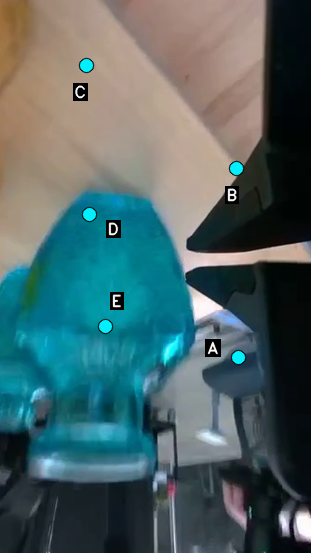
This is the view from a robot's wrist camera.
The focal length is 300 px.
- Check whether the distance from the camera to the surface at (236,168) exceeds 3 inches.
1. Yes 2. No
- 1.
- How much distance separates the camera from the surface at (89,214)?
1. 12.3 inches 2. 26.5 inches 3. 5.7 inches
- 3.
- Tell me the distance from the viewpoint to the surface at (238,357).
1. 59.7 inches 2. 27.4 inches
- 1.
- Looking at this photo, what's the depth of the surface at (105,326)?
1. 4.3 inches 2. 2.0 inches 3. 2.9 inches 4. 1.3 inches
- 1.
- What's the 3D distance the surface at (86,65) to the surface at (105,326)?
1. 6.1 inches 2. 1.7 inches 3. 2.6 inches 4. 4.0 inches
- 4.
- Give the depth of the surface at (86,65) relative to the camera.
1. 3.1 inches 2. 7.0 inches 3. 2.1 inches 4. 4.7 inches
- 4.
